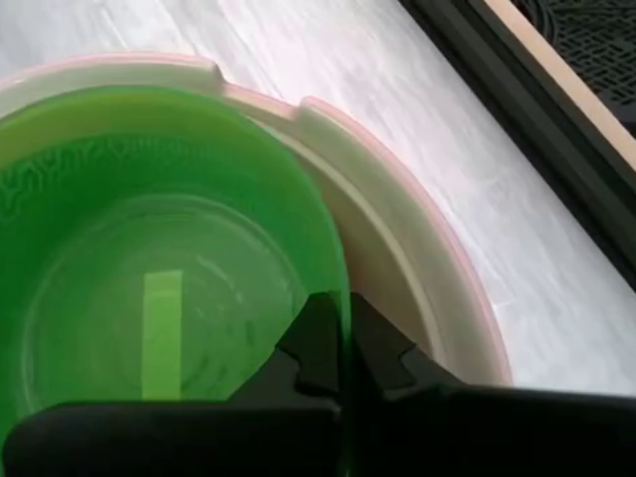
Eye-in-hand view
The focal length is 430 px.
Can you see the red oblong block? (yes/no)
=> no
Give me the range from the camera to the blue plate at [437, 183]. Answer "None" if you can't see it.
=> None
